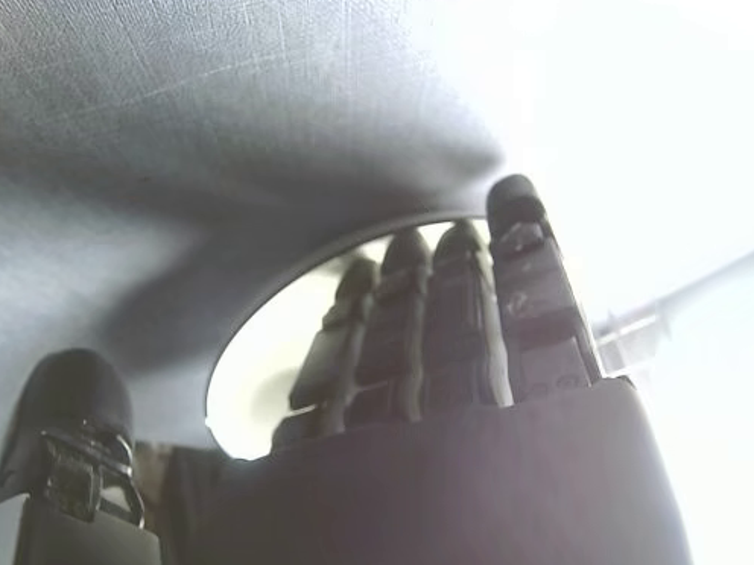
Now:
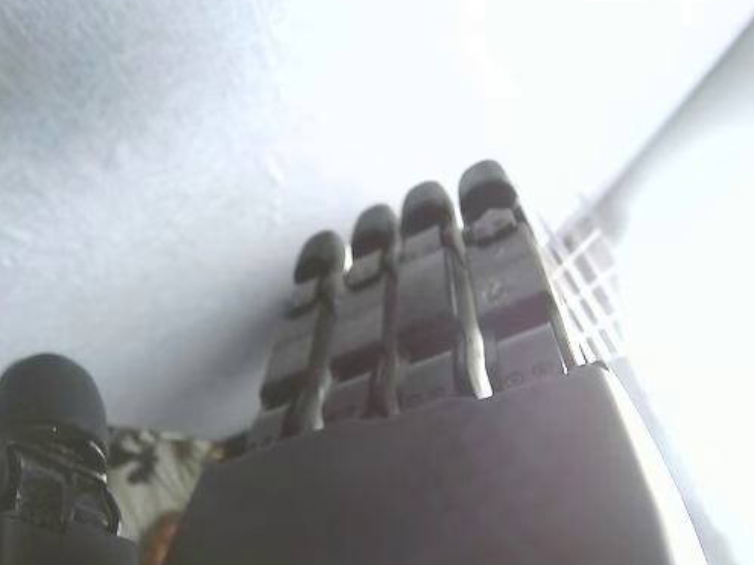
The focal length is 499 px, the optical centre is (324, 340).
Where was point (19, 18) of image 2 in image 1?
[210, 135]
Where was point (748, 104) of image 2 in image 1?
out of view
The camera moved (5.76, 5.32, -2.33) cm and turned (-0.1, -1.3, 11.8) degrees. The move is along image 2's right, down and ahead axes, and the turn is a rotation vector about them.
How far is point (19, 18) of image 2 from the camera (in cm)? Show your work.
Match in image 1: (210, 135)
Lens distortion: small
Without the rotation = (210, 135) rotated by (0.1, 1.3, -11.8) degrees = (182, 162)
Parallax in x = 182 - 19 = 163 px
Pixels from centre = 182 - 324 = -142 px
Depth = (focal length * move right - pixels from centre * move ahead) / parallax = (499 * 5.76 - (-142) * (-2.33)) / 163 = (2874.24 - 330.86) / 163 = 2543.38 / 163 = 15.6 cm
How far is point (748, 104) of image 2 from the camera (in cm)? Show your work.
Match in image 1: out of view, so can't triangulate
Depth by eye ≈ 40.5 cm
